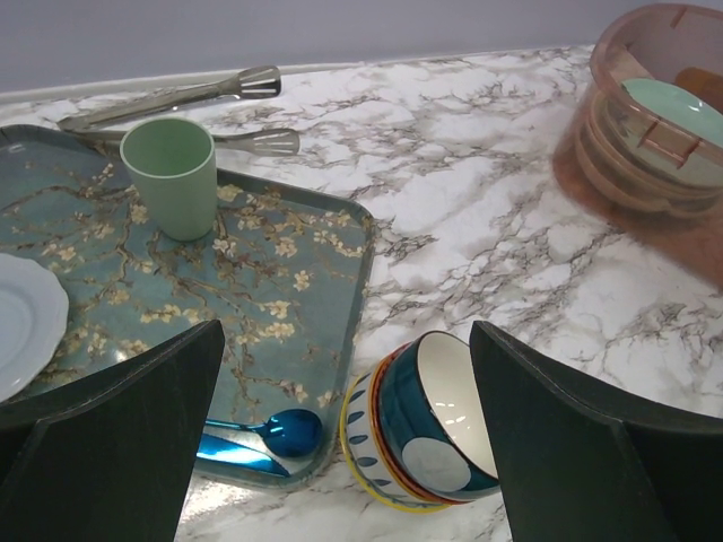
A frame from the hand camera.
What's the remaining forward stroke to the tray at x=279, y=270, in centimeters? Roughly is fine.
Something like 22 centimeters.
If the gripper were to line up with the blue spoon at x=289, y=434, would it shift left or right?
Left.
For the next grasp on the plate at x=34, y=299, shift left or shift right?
Pretty sure it's left.
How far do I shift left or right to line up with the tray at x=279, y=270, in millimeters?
About 82 millimeters to the left.
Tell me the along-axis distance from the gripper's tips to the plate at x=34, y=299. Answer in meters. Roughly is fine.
0.15 meters more.
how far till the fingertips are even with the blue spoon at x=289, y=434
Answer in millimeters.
49 millimeters ahead.
